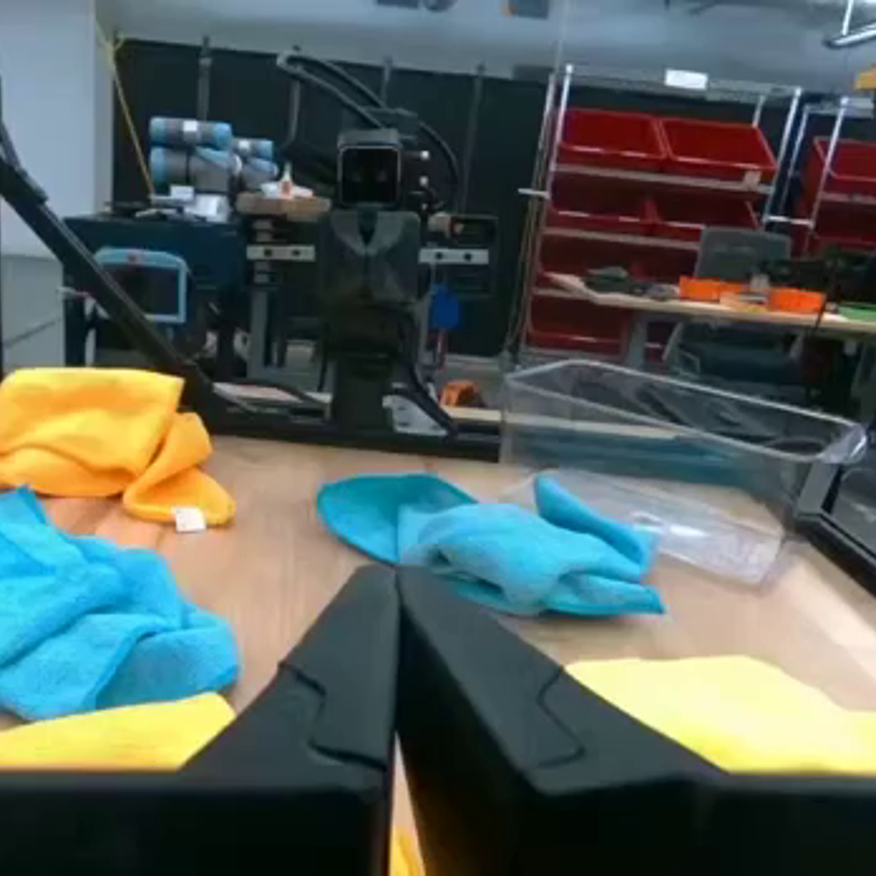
The fingertips would draw even with the blue towel at pixel column 41, row 620 after a forward move of 24.3 centimetres.
The gripper is lined up with the blue towel at pixel column 41, row 620 once it moves 14.4 centimetres to the left and 15.5 centimetres down.
